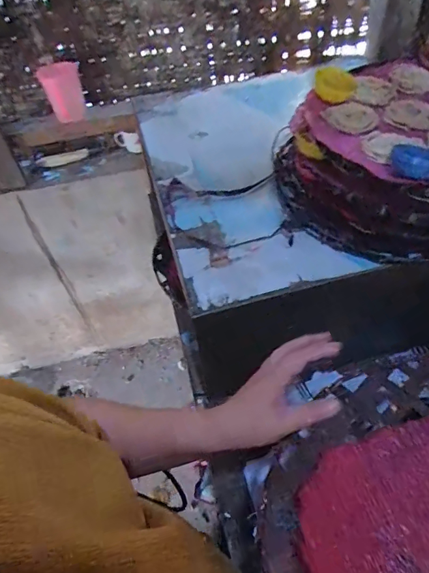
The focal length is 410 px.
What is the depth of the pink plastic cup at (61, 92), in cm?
99.8
